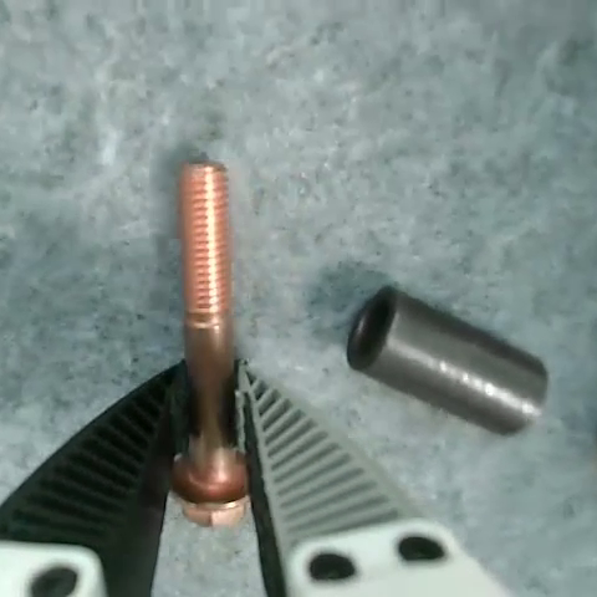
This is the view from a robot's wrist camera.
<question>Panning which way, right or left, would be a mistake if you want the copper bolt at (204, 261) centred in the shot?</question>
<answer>right</answer>
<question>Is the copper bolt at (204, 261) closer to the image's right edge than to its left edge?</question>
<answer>no</answer>
